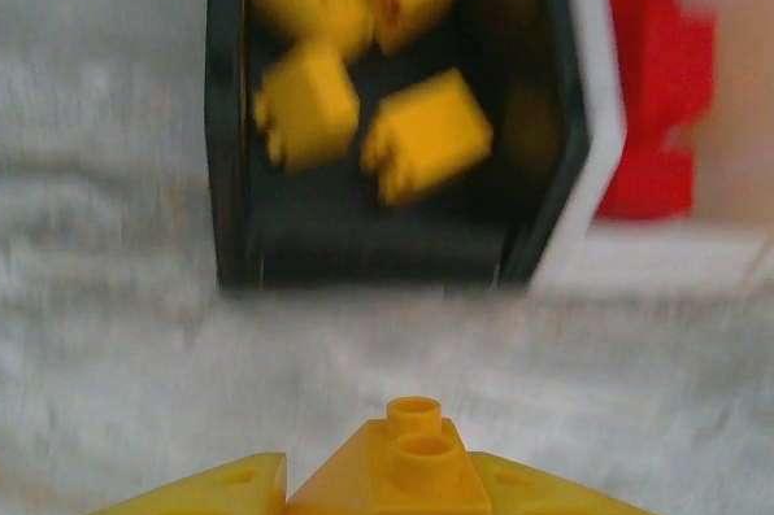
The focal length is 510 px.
Q1. Forward gap along the approach axis between gripper tips and the black bin at 231,174, in inches? No need to be exact.
A1. 3 in.

Q2. Tell the distance of the fingers tips to the yellow brick at 398,498. [inches] No need to be exact.
A2. 1 in.

Q3. If the gripper were to line up with the black bin at 231,174, would it shift left or right?
A3. Left.

Q4. To have my jaws aim straight at the black bin at 231,174, which way in my camera view: up or down?
A4. Up.

